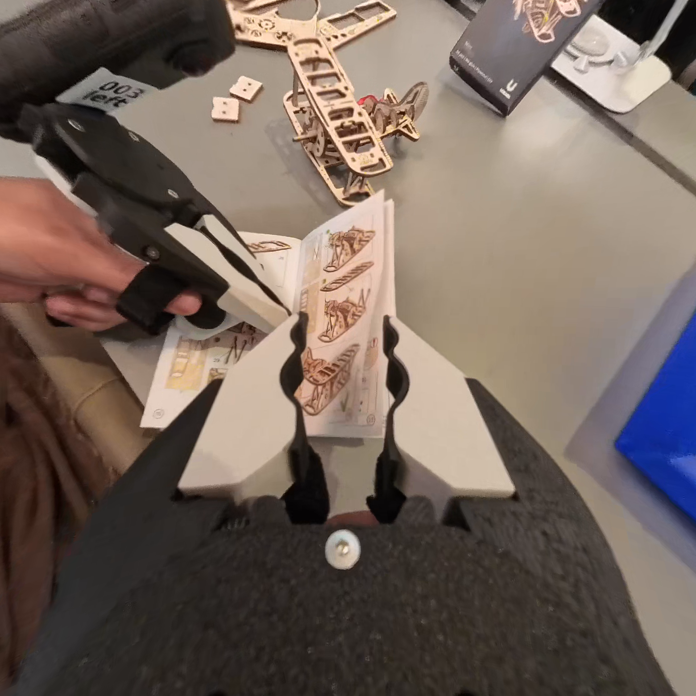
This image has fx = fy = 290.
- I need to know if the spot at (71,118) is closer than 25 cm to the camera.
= yep
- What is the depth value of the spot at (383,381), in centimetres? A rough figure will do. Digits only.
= 15
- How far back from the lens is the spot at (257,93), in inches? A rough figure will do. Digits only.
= 12
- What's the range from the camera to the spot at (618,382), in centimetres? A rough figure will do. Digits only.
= 25
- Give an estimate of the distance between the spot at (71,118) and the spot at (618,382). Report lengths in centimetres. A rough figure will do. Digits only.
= 40
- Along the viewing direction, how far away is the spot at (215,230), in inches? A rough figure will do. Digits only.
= 7
